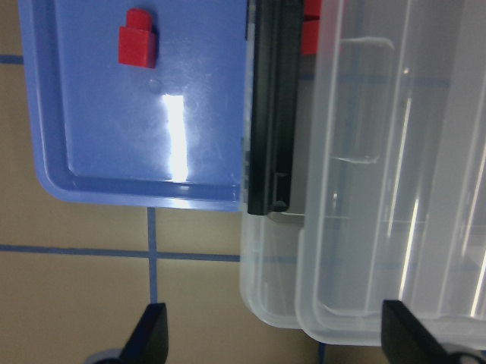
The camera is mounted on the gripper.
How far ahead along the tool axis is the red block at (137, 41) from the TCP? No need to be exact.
Roughly 22cm ahead of the tips.
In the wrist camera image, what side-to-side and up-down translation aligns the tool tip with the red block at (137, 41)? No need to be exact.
Go 12cm to the left and 18cm up.
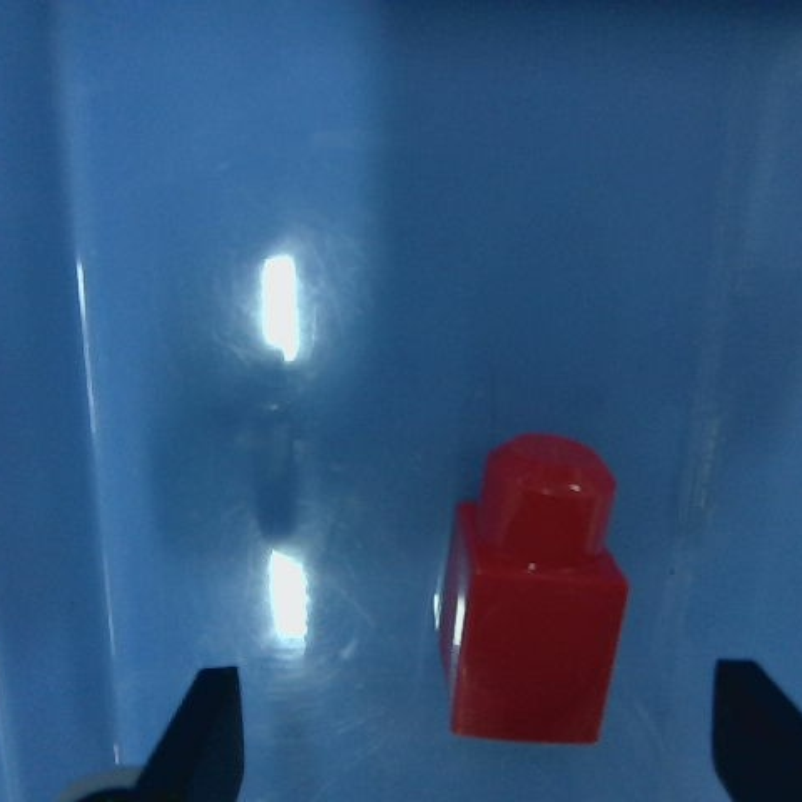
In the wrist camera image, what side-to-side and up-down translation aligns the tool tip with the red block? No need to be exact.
Go 1cm to the right and 2cm up.
